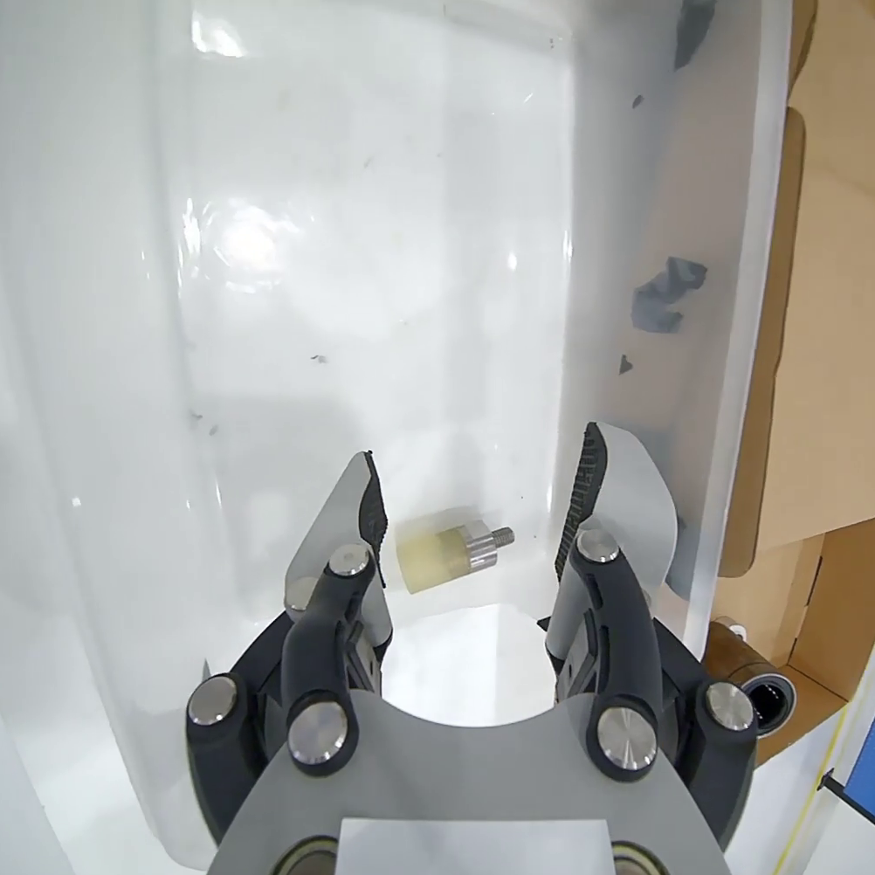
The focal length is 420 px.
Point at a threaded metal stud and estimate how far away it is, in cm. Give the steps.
Location: (446, 554)
Edge pixels: (398, 562), (505, 526)
Apparent size = √((505 − 398)² + (562 − 526)²) = 113 px
Physical size ≈ 5.7 cm
Distance = focal length × physical size / apparent size = 420 × 5.7 / 113 = 21.2 cm
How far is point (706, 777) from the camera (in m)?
0.061
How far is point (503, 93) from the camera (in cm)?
17.9
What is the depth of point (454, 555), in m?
0.207
